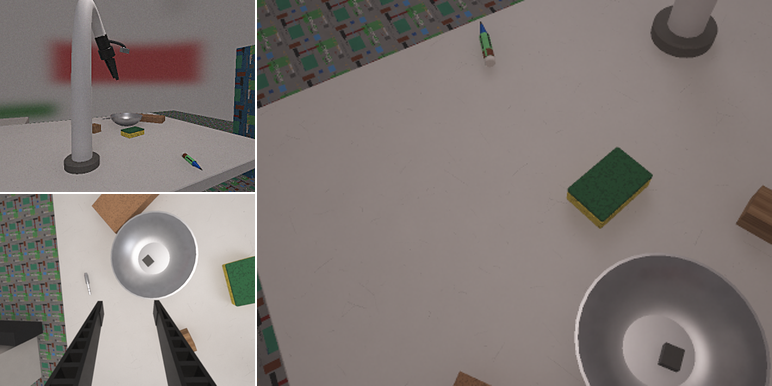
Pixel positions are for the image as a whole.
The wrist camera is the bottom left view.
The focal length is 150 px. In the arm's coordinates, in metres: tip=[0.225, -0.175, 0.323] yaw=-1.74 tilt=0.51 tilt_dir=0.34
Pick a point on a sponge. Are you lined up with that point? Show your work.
Sponge: pixel (241, 280)
Going straight down, the gripper lands at: (154, 284)
Error right in the picture ≈ 0.166 m
Error up in the picture ≈ 0.010 m
Picture right, in the arm's axes = (cos(yaw), sin(yaw)) = (cos(-1.74), sin(-1.74)) = (-0.168, -0.986)
Picture up, in the arm's axes = (-sin(yaw), cos(yaw)) = (0.986, -0.168)
Move = error right * picture right + error up * picture up = 0.166 * (-0.168, -0.986) + 0.010 * (0.986, -0.168) = (-0.018, -0.165) m
Goal = tip + move = (0.225, -0.175) + (-0.018, -0.165) = (0.207, -0.340) m
Length of the move = sqrt((-0.018)^2 + (-0.165)^2) = 0.166 m
Lined up (within 0.02 m)? 0.166 >= 0.02, so no
